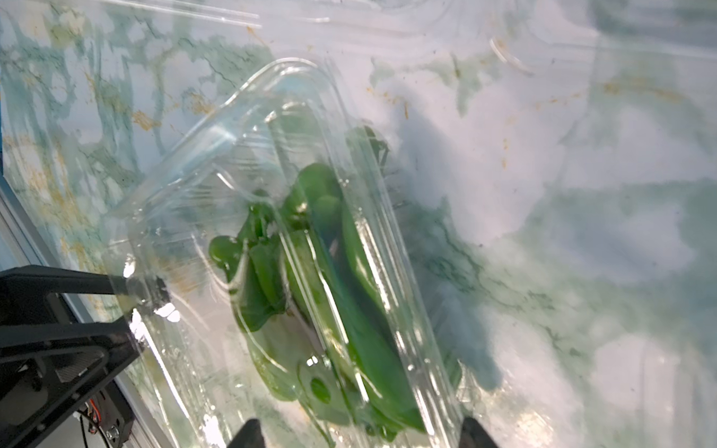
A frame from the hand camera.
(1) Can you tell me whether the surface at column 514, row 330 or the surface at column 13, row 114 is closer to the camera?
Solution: surface at column 514, row 330
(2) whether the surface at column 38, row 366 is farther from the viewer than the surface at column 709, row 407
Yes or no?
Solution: yes
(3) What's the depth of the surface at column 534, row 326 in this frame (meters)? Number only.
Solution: 0.129
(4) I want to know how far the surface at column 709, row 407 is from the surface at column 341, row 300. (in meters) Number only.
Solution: 0.116
